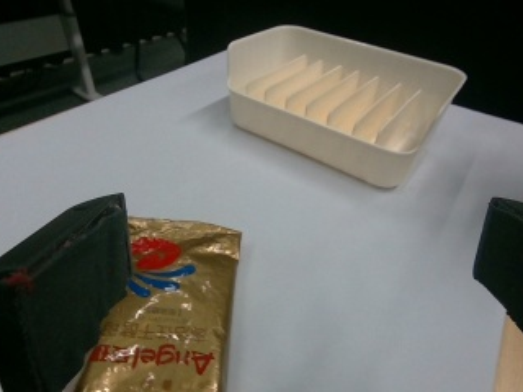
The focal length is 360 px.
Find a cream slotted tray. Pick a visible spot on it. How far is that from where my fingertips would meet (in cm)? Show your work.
Where the fingertips would meet: at (300, 219), depth ≈ 11.4 cm
Cream slotted tray: at (335, 77), depth ≈ 43.4 cm
Forward = object depth - fingertip depth = 43.4 - 11.4 = 32.0 cm
Right of the fingertips ≈ 7.1 cm
Down from the fingertips ≈ -15.3 cm
Distance = √(forward² + right² + down²) = √(32.0² + 7.1² + (-15.3)²) = 36.2 cm
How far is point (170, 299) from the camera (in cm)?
22.0
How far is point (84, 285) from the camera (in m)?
0.066
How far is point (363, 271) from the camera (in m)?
0.279
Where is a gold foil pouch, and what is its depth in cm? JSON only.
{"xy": [160, 350], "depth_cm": 19.6}
